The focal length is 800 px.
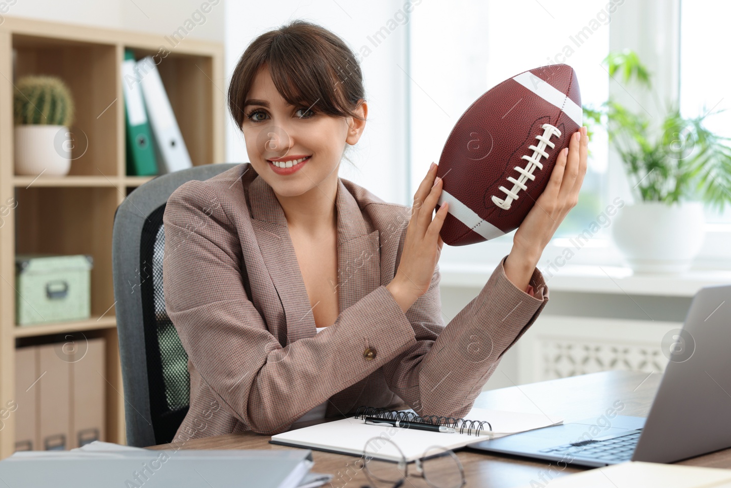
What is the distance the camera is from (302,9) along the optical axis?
107 inches

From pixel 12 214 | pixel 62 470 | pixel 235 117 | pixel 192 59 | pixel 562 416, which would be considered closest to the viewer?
pixel 62 470

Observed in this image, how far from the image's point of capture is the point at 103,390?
250 centimetres

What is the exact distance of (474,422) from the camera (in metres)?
1.00

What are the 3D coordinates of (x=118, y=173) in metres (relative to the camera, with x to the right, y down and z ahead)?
(-0.75, -0.21, 2.42)

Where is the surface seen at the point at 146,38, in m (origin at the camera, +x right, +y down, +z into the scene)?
(-0.68, -0.64, 2.47)

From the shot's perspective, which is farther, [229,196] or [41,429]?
[41,429]

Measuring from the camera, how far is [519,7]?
2.75 meters

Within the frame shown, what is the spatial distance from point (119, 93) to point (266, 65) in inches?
52.8

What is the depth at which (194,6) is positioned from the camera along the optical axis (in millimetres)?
2656

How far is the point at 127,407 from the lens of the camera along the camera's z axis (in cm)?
127

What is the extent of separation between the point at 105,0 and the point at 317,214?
5.81ft

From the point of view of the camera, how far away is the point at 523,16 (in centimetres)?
275

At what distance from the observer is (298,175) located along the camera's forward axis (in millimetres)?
1245

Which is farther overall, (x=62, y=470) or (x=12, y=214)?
(x=12, y=214)

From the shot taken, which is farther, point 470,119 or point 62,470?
point 470,119

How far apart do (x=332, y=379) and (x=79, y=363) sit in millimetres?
1600

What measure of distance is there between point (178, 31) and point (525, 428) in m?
2.08

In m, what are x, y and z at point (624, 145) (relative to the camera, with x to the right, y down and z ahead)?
(0.82, -0.31, 2.50)

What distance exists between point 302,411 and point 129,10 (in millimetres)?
2156

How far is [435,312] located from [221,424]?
39cm

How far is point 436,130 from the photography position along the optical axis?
3.03 meters

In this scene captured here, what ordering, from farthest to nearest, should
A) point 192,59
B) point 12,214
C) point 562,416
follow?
point 192,59, point 12,214, point 562,416
